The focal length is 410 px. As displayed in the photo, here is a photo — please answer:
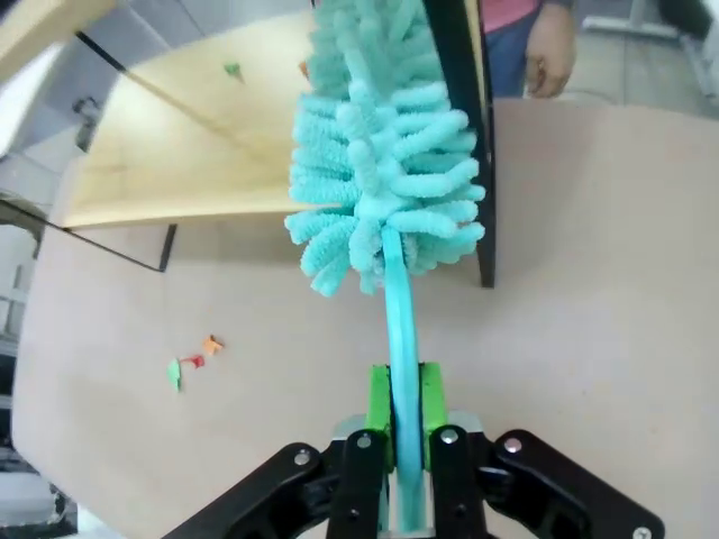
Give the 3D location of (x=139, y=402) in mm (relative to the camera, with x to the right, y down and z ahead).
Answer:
(-257, 148, 437)

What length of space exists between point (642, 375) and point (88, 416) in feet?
2.131

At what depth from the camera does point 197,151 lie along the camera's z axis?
28.2cm

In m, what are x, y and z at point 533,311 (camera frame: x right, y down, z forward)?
(0.155, 0.026, 0.326)

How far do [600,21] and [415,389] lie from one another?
1809mm

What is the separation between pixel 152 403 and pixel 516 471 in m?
0.449

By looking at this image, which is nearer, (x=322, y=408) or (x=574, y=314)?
(x=574, y=314)

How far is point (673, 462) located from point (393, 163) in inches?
13.50

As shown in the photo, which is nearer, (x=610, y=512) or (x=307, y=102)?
(x=610, y=512)

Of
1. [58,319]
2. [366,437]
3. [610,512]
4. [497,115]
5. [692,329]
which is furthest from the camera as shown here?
[58,319]

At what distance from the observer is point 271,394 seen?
38.3 centimetres

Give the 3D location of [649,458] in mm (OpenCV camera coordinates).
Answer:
(252, 150, 257)

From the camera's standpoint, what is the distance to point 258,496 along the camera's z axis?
0.086 m

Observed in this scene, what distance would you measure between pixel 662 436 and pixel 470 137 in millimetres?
308

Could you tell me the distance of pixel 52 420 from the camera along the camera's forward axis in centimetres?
49.8

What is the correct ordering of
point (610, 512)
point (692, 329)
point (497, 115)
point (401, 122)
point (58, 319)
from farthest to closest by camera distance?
point (58, 319) → point (497, 115) → point (692, 329) → point (401, 122) → point (610, 512)

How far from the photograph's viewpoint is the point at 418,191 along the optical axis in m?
0.141

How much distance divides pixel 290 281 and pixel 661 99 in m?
1.520

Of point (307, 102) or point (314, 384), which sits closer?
point (307, 102)

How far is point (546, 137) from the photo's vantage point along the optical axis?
360 millimetres

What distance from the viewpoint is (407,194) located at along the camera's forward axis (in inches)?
5.64

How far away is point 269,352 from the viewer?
1.296ft

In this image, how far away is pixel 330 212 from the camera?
6.20 inches
